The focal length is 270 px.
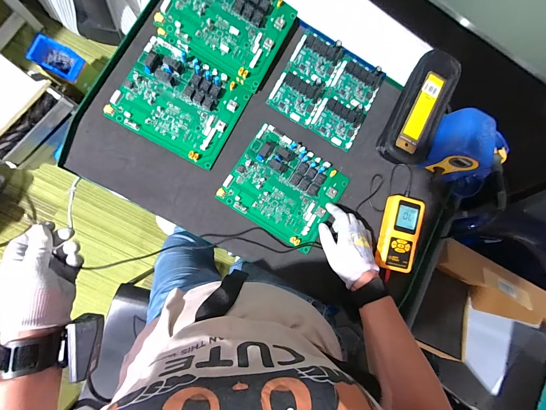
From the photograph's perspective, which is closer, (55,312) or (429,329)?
(55,312)

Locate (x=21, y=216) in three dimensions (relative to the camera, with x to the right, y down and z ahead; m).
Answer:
(-1.108, 0.051, 1.167)

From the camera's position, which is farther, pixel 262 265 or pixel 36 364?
pixel 262 265

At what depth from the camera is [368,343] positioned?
0.410 metres

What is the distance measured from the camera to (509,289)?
608 mm

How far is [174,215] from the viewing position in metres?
0.470

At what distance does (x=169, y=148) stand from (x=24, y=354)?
33.0 centimetres

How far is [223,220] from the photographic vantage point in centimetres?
48.2

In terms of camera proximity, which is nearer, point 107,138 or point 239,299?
point 239,299

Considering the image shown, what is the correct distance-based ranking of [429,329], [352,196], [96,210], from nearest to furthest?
[352,196] < [429,329] < [96,210]

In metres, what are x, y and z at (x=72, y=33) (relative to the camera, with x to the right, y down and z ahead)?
(-0.929, -0.794, 1.230)

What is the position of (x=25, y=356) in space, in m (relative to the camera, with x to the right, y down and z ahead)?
(-0.256, 0.157, 0.275)

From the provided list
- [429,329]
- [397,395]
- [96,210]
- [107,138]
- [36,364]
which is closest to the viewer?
[36,364]

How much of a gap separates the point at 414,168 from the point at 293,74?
31.1cm

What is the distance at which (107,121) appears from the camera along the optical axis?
1.498ft

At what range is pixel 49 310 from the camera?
0.298m

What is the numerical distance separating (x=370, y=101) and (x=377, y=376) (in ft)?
1.610

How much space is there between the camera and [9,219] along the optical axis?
1.139 meters

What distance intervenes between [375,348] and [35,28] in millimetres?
1754

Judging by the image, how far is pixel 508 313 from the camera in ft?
2.572

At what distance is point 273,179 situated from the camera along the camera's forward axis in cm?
50.1

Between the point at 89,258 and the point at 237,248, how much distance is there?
1.058 metres

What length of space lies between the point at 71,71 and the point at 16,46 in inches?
17.90
